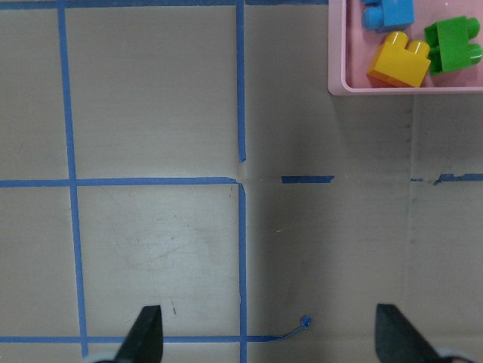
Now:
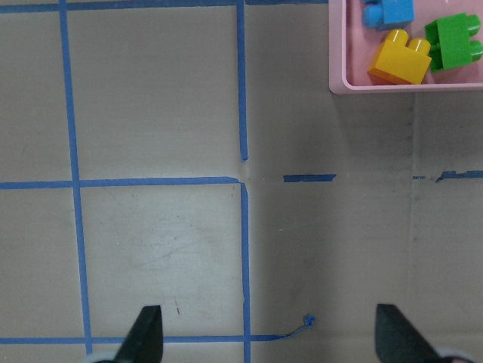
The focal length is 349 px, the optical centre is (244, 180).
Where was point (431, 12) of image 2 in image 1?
[431, 15]
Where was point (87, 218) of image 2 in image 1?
[84, 217]
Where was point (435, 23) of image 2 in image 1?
[435, 25]
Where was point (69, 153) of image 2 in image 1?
[66, 152]
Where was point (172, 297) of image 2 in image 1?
[168, 297]
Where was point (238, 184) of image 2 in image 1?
[236, 185]
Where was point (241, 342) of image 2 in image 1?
[237, 343]
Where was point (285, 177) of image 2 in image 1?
[283, 178]
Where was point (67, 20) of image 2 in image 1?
[65, 18]
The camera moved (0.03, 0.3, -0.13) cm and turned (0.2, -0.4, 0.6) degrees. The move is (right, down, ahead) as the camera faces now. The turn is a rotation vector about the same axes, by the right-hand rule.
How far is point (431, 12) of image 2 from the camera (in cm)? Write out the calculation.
Same point in image 1: (431, 15)
Lens distortion: small
With the camera's turn undone = (431, 15) rotated by (-0.2, 0.4, -0.6) degrees = (432, 14)
Shift in y = 14 - 12 = 2 px, too small to triangulate
Depth ≈ 46.2 cm
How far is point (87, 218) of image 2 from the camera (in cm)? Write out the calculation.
Same point in image 1: (84, 217)
Lens distortion: small
With the camera's turn undone = (84, 217) rotated by (-0.2, 0.4, -0.6) degrees = (87, 220)
Shift in y = 220 - 218 = 2 px, too small to triangulate
Depth ≈ 50.6 cm
